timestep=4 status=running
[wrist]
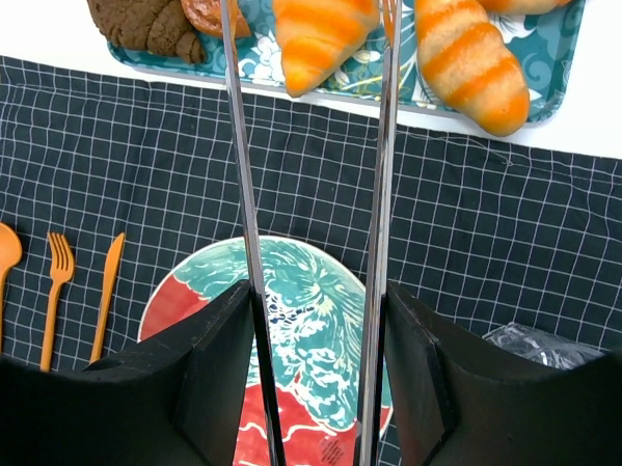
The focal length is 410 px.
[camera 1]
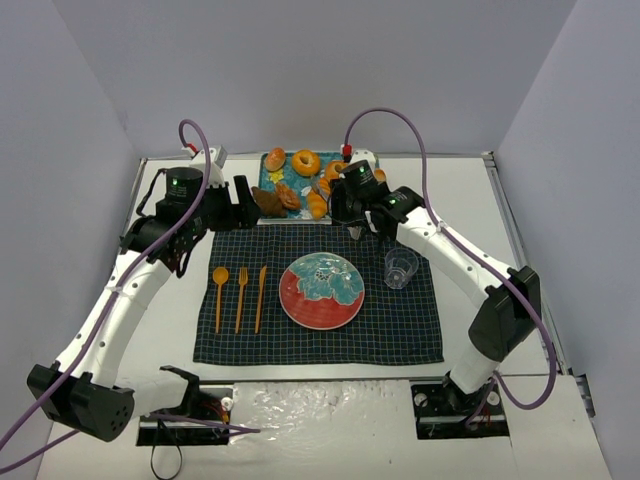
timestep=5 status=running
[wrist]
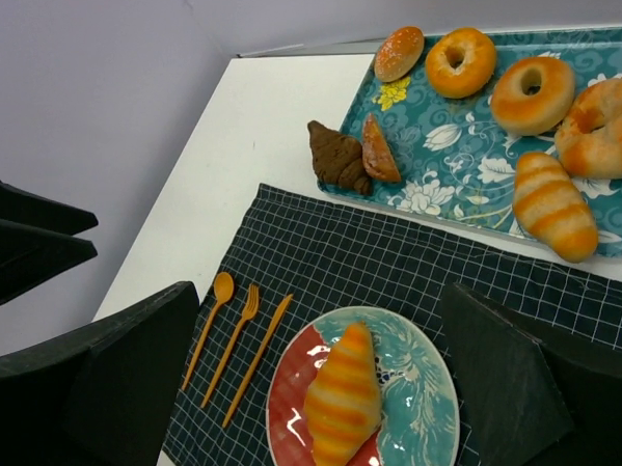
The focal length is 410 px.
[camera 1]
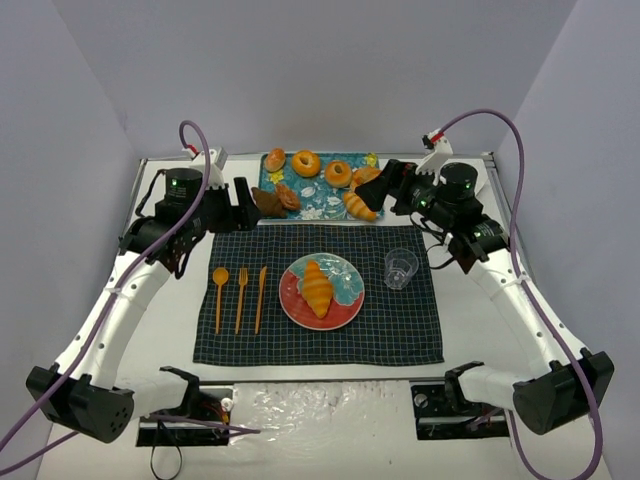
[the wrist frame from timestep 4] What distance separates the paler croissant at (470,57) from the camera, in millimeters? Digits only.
278

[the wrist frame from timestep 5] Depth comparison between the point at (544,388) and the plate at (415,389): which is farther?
plate at (415,389)

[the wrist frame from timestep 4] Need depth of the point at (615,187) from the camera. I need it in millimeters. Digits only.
307

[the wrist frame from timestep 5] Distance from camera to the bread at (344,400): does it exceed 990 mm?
No

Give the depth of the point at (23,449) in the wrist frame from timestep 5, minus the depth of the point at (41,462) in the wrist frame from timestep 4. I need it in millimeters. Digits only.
24

